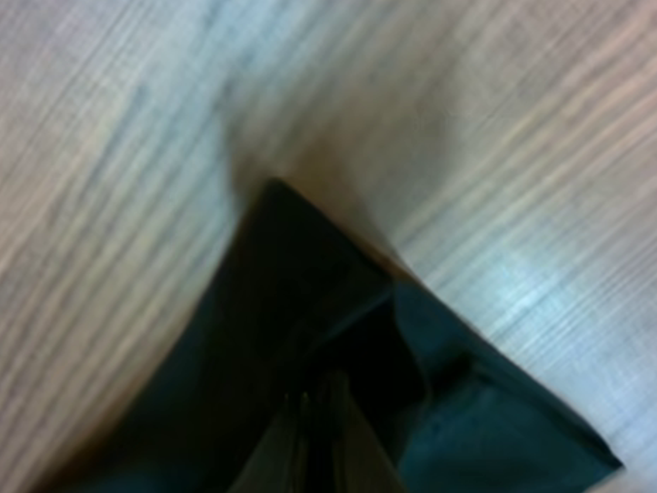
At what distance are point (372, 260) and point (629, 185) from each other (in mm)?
114

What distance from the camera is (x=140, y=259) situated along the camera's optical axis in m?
0.199

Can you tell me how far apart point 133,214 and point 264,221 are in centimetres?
5.6

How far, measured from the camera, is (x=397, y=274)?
20.6 cm

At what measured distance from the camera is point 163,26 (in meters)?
0.169

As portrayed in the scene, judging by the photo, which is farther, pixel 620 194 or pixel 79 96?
pixel 620 194

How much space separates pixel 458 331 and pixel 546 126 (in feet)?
0.317

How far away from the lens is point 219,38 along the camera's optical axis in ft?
0.560

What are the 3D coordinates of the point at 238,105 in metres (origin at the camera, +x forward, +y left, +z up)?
(0.179, 0.036, 0.055)

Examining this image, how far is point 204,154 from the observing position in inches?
7.29

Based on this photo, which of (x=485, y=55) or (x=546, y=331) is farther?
(x=546, y=331)

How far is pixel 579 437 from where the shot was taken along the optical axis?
234mm

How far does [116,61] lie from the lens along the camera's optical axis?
0.564ft

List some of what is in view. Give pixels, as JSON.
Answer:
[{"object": "black fabric", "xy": [296, 321]}]

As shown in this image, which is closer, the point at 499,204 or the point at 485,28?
the point at 485,28

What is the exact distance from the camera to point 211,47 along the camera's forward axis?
172 millimetres

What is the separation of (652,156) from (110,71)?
221mm

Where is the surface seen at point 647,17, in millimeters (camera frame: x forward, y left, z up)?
(175, -121, 87)
